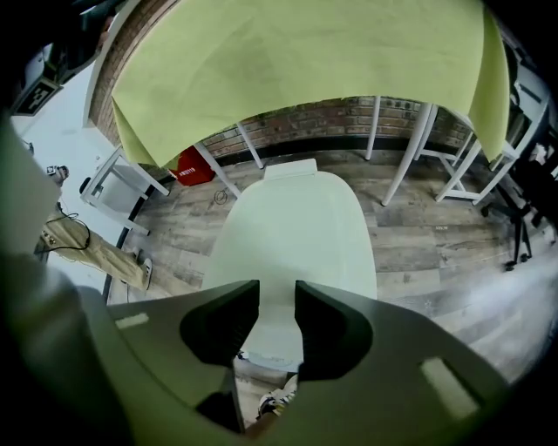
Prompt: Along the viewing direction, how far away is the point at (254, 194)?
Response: 22.2 centimetres from the camera.

